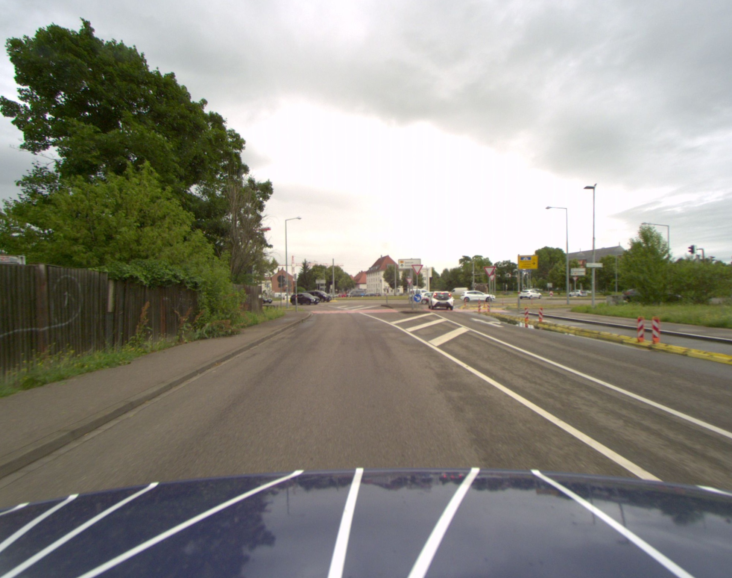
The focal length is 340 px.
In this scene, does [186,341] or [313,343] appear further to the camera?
[313,343]

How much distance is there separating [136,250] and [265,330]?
18.8 ft

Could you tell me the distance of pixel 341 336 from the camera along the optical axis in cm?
1335

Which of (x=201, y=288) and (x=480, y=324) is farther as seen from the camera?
(x=480, y=324)

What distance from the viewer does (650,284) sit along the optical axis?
2554 cm

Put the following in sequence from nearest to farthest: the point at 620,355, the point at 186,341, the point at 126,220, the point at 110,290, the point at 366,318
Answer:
the point at 110,290 → the point at 620,355 → the point at 186,341 → the point at 126,220 → the point at 366,318

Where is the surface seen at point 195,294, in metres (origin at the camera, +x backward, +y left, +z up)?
(-11.71, 5.90, -0.21)

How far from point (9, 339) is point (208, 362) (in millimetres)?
3463

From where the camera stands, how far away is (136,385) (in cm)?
608

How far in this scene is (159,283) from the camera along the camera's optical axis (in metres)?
9.27

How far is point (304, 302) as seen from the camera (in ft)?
154

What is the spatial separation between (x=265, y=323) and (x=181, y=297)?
7.61m

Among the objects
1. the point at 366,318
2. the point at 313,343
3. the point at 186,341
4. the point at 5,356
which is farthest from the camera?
the point at 366,318

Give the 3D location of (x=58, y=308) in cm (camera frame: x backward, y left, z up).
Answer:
(-642, 588, -38)

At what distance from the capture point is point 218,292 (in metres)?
13.0

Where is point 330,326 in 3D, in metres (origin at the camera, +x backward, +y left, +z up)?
(-17.78, 1.89, -1.94)

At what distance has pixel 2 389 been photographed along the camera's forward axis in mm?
5273

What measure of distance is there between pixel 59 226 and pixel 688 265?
34.6 m

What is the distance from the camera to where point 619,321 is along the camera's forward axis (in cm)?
1617

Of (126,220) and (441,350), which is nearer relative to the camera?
(441,350)

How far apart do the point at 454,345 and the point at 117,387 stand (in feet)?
26.3

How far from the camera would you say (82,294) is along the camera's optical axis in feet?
23.0

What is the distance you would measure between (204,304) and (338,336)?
498 cm
